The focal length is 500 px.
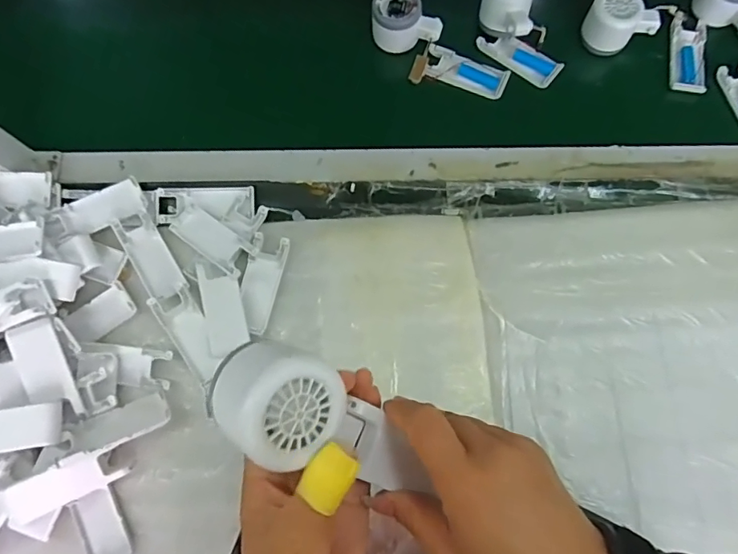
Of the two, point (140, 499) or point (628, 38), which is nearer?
point (140, 499)

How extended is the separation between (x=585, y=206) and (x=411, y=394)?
0.284m

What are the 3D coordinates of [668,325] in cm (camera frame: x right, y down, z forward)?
(31.2, 5.0, 51.3)

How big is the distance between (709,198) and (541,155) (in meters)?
0.187

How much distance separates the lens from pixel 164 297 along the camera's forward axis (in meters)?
0.527

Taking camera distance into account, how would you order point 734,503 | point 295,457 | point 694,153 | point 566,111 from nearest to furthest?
1. point 295,457
2. point 734,503
3. point 694,153
4. point 566,111

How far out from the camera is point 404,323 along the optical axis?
0.523m

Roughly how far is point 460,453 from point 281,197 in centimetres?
38.6

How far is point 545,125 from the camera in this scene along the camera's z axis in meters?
0.648

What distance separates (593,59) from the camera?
0.626 metres

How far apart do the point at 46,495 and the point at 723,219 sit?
2.394 ft

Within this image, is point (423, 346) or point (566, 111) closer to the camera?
point (423, 346)

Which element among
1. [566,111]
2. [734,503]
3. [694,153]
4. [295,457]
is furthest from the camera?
[566,111]

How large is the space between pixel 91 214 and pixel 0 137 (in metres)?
0.123

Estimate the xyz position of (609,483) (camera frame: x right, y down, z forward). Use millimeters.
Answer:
(234, 200, 485)

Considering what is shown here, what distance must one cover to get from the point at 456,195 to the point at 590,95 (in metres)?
0.239

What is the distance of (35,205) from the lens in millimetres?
542

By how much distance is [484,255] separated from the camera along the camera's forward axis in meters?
0.535

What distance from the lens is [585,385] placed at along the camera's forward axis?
508 millimetres

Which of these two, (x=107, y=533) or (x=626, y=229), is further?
(x=626, y=229)

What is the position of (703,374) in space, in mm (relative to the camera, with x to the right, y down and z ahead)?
(342, 100, 504)

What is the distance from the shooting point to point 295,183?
0.567m

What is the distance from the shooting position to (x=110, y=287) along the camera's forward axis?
53.8 cm
